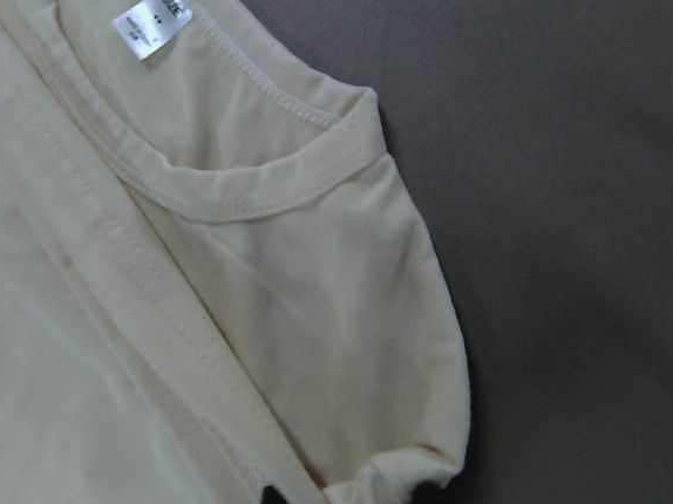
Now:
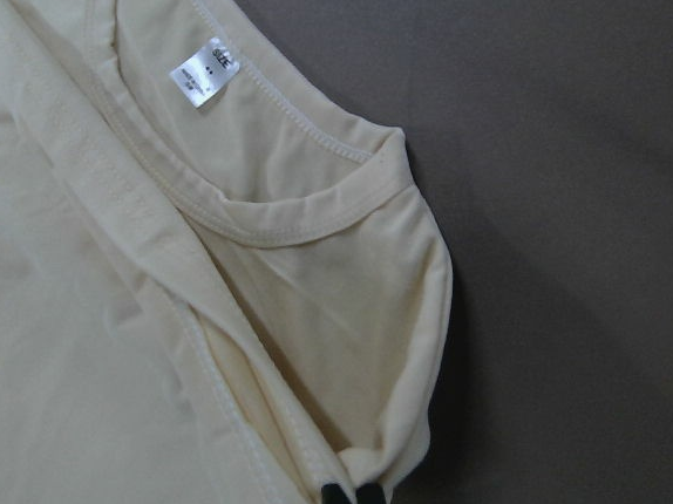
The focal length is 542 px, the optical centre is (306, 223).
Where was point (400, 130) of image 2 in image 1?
[372, 91]
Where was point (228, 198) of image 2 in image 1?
[172, 165]
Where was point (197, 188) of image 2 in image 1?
[139, 153]
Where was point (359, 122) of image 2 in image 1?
[325, 80]
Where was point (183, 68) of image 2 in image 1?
[128, 16]
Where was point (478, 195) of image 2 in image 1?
[460, 165]
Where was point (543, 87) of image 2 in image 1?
[538, 40]
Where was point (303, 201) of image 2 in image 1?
[257, 169]
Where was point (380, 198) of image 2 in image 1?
[346, 167]
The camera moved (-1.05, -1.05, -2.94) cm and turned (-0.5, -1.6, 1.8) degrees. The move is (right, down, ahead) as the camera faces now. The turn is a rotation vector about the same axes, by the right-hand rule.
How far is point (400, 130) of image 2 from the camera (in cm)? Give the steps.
Match in image 1: (372, 91)
Lens distortion: small
With the camera's turn undone = (372, 91) rotated by (0.5, 1.6, -1.8) degrees = (383, 83)
Shift in y = 83 - 130 = -47 px
Pixels from centre = 83 - 223 = -140 px
Depth = (focal length * move down - pixels from centre * move ahead) / shift = (542 * (-1.05) - (-140) * (-2.94)) / (-47) = (-569.1 - 411.6) / (-47) = -980.7 / (-47) = 20.9 cm
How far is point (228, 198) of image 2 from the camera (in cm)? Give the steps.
Match in image 1: (172, 165)
Lens distortion: small
With the camera's turn undone = (172, 165) rotated by (0.5, 1.6, -1.8) degrees = (186, 165)
Shift in x = 186 - 228 = -42 px
Pixels from centre = 186 - 306 = -120 px
Depth = (focal length * move right - pixels from centre * move ahead) / shift = (542 * (-1.05) - (-120) * (-2.94)) / (-42) = (-569.1 - 352.8) / (-42) = -921.9 / (-42) = 21.9 cm
